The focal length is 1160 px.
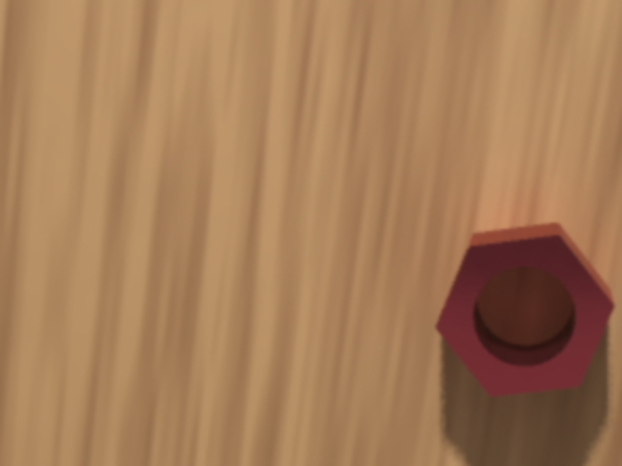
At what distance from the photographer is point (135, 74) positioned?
25.8 cm

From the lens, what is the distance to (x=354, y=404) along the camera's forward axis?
0.261 meters

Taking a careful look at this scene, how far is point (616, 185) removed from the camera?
242 mm

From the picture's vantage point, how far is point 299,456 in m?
0.265

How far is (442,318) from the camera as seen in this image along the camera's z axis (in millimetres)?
236

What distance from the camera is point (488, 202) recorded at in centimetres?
24.8

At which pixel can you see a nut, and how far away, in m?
[528,359], 0.239 m

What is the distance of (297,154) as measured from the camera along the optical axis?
25.4 cm
